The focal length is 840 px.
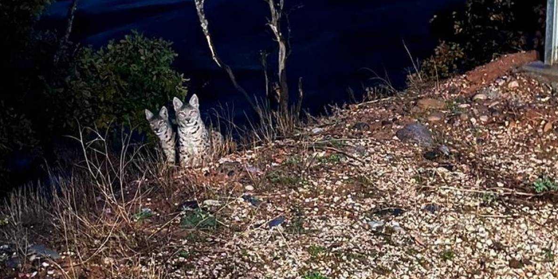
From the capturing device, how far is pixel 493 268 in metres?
4.51

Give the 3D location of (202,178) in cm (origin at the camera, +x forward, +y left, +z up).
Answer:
(559, 51, -26)

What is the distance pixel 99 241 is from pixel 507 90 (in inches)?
137

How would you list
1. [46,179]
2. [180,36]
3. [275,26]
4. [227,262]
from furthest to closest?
[180,36] > [275,26] > [46,179] > [227,262]

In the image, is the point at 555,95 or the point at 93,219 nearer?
the point at 93,219

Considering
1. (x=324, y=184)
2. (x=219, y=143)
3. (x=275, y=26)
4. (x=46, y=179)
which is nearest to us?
(x=324, y=184)

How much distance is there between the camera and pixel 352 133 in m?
6.17

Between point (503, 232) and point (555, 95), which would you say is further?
point (555, 95)

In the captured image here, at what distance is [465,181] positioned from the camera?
210 inches

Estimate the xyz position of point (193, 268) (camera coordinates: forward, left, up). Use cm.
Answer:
(446, 45, -68)

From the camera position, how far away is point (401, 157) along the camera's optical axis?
5692 mm

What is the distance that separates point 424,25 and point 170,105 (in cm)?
1044

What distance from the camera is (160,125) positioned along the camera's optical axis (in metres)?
6.62

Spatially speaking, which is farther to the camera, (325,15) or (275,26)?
(325,15)

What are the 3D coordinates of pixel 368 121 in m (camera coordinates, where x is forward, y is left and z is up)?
(6.41, -0.68, 0.14)

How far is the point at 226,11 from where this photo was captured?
2126cm

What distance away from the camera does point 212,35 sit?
2023 cm

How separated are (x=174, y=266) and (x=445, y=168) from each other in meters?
2.00

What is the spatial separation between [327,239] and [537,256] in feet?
3.78

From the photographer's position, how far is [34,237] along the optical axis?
488 centimetres

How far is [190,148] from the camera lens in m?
6.22

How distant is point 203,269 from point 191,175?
1285mm

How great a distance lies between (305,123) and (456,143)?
1.42m
